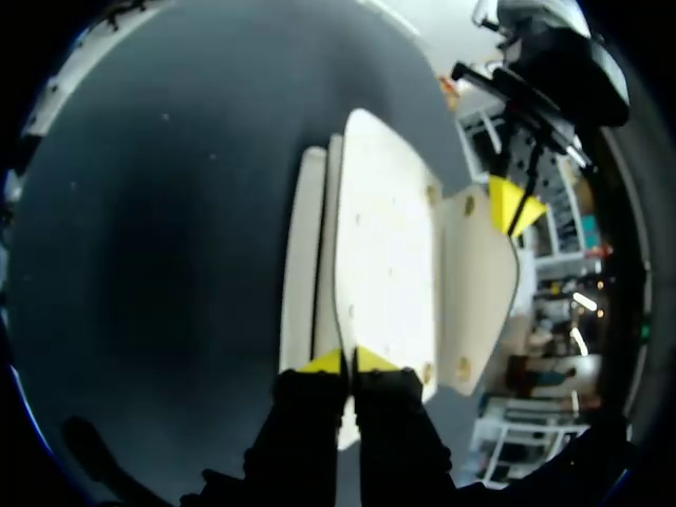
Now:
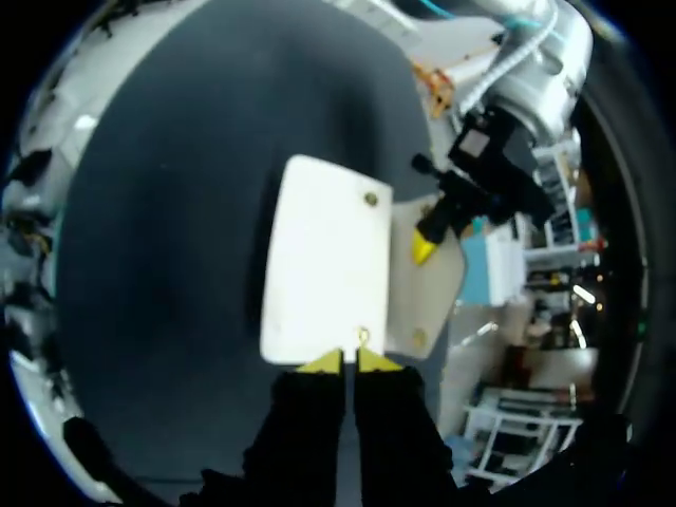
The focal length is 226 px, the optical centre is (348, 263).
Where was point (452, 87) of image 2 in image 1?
[457, 95]
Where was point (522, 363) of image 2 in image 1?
[525, 373]
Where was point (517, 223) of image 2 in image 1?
[523, 235]
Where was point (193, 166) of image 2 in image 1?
[210, 119]
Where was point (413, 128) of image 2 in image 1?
[447, 126]
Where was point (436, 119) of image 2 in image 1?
hidden
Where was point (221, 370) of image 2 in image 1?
[252, 435]
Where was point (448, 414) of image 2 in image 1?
hidden
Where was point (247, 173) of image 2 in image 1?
[289, 139]
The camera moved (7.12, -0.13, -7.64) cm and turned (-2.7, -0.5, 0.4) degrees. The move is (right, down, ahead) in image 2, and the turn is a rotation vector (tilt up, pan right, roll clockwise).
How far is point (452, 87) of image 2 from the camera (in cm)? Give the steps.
Same point in image 1: (457, 95)
Lens distortion: too large to triangulate
Depth ≈ 217.2 cm
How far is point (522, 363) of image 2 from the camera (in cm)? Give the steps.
Same point in image 1: (525, 373)
Lens distortion: too large to triangulate
Depth ≈ 257.7 cm
